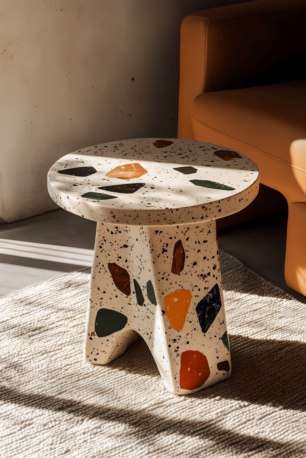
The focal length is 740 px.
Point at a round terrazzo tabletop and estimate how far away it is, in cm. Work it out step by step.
Position in the image: (154, 182)
Endpoints: (47, 182), (257, 180)
Apparent size = √((257 - 47)² + (182 - 180)²) = 210 px
Physical size ≈ 39.7 cm
Depth = focal length · physical size / apparent size = 740 · 39.7 / 210 = 139.9 cm
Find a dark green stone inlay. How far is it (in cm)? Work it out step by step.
Position in the image: (208, 308)
Endpoints: (202, 331), (217, 283)
Apparent size = √((217 - 202)² + (331 - 283)²) = 50 px
Physical size ≈ 10.2 cm
Depth = focal length · physical size / apparent size = 740 · 10.2 / 50 = 151.0 cm
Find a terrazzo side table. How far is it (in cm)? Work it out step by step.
Position in the image: (156, 250)
Endpoints: (143, 140), (174, 393)
Apparent size = √((174 - 143)² + (393 - 140)²) = 255 px
Physical size ≈ 50.7 cm
Depth = focal length · physical size / apparent size = 740 · 50.7 / 255 = 147.1 cm
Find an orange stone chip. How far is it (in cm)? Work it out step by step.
Position in the image: (177, 307)
Endpoints: (174, 328), (180, 289)
Apparent size = √((180 - 174)² + (328 - 289)²) = 39 px
Physical size ≈ 7.8 cm
Depth = focal length · physical size / apparent size = 740 · 7.8 / 39 = 148.0 cm
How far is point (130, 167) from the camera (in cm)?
147.6
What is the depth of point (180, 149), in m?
1.58
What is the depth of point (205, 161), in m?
1.50
